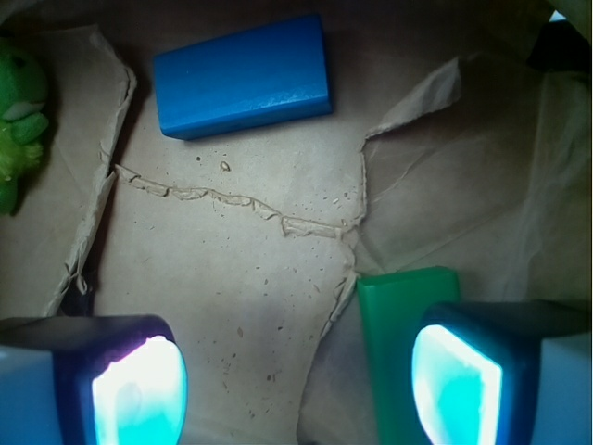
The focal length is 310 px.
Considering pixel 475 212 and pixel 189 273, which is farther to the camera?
pixel 189 273

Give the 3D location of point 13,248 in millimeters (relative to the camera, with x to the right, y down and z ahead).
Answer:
(-136, 11, 143)

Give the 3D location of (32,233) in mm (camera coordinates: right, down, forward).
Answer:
(-122, 3, 141)

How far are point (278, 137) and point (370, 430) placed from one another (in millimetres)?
113

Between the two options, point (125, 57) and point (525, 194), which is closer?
point (525, 194)

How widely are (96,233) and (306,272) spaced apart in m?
0.09

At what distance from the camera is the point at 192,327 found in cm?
12.6

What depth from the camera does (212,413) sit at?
4.84 inches

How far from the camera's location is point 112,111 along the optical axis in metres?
0.13

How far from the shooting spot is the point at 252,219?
0.395ft

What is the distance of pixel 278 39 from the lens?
99 mm

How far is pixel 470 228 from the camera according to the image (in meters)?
0.10

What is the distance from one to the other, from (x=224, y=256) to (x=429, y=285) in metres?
0.07

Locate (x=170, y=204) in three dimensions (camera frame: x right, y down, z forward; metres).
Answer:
(-0.046, -0.009, 0.127)

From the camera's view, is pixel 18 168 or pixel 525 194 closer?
pixel 525 194

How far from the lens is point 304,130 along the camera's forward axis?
113mm

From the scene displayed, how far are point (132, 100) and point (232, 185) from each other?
59mm

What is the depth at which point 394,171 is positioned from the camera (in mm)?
104

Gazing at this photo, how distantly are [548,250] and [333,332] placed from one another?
0.253ft

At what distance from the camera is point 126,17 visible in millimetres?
125

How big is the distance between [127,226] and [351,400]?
114 mm
